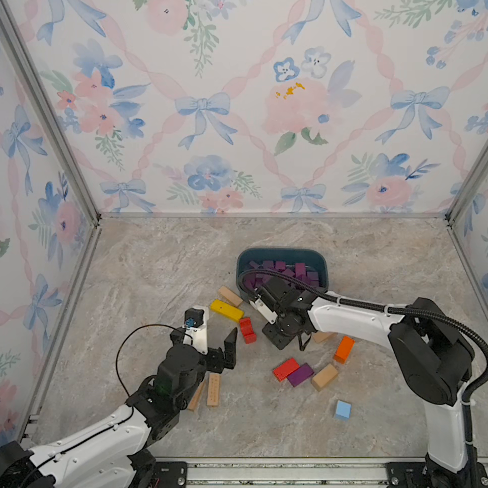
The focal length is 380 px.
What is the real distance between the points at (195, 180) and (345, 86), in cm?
50.5
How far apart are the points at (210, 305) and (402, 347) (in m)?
0.596
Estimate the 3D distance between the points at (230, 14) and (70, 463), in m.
0.879
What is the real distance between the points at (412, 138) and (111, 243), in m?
0.939
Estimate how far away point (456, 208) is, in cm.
122.3
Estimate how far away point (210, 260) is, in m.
1.122
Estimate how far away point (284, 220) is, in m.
1.223
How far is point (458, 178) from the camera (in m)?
1.149
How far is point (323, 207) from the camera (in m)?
1.246
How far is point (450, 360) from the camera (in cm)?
53.7
